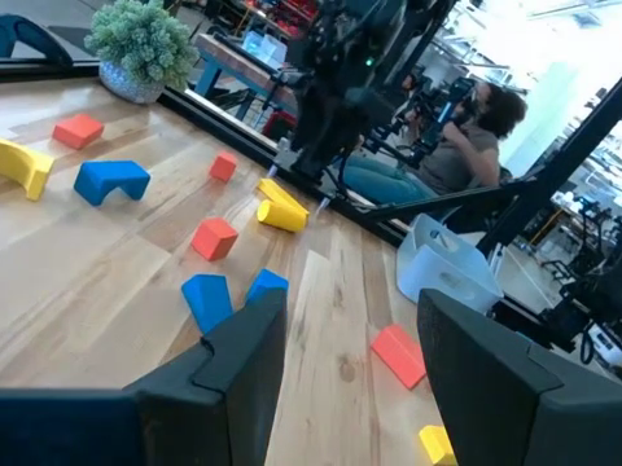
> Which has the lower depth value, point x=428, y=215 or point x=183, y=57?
Point x=183, y=57
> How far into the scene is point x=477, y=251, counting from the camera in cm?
About 74.3 cm
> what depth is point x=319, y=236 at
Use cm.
About 62.9 cm
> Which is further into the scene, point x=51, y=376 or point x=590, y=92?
Point x=590, y=92
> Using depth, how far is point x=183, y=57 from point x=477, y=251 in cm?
About 58.1 cm
